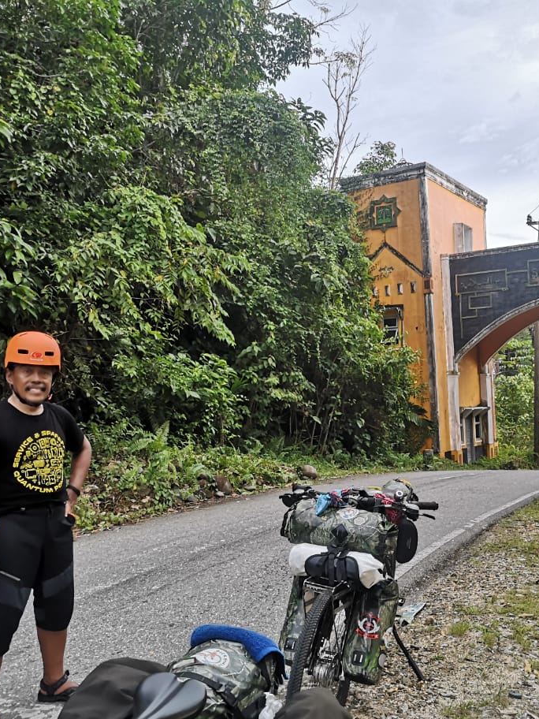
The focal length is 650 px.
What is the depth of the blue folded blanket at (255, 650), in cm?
187.0
